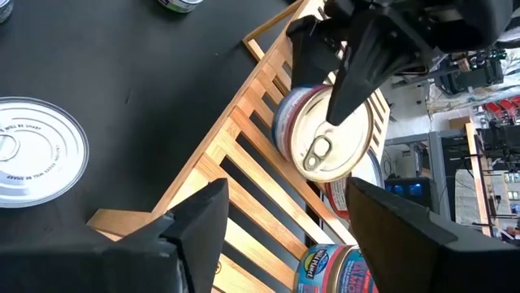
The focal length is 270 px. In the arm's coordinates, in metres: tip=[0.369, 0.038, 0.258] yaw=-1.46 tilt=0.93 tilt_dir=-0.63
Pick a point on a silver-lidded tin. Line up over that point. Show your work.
Silver-lidded tin: at (44, 145)
Spot straight below the gripper: (111, 209)
Gap right in the image ~ -0.073 m
Gap up in the image ~ 0.047 m
Image right, in the arm's axes = (cos(yaw), sin(yaw)) = (cos(-1.46), sin(-1.46)) = (0.111, -0.994)
Image up, in the arm's axes = (-sin(yaw), cos(yaw)) = (0.994, 0.111)
Move = gap right * image right + gap up * image up = -0.073 * (0.111, -0.994) + 0.047 * (0.994, 0.111) = (0.039, 0.078) m
New position = tip + move = (0.369, 0.038) + (0.039, 0.078) = (0.408, 0.116) m
Length of the move = sqrt(0.039**2 + 0.078**2) = 0.087 m
Already lined up (within 0.02 m)? 0.087 >= 0.02, so no
